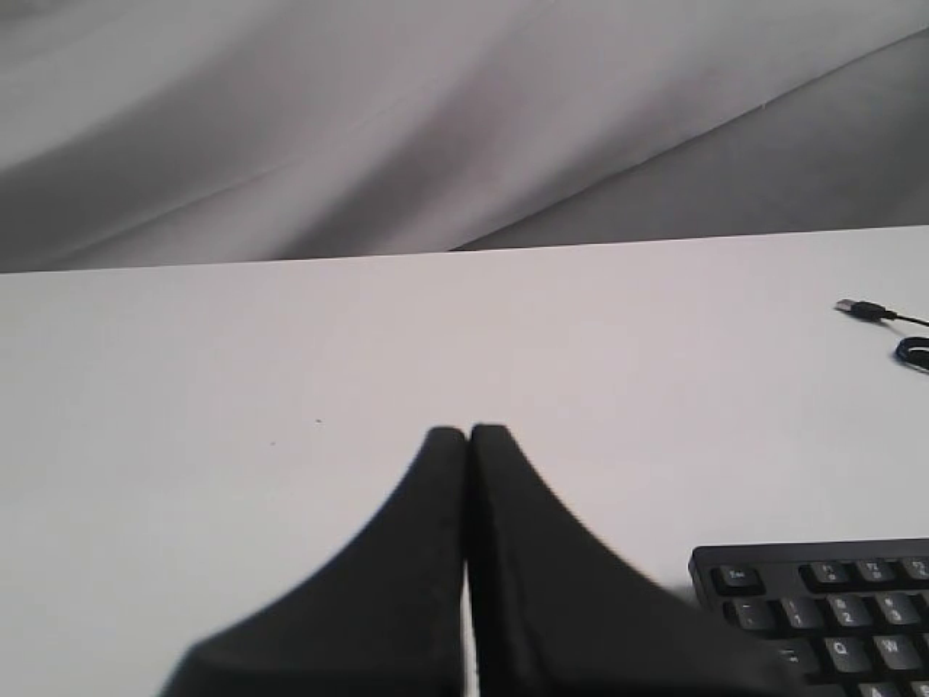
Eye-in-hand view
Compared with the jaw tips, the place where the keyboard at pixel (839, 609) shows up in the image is lower.
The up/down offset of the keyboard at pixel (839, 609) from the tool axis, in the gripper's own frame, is 13.0cm down.
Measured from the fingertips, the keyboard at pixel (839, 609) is 22.7cm away.
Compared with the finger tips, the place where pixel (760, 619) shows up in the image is lower.
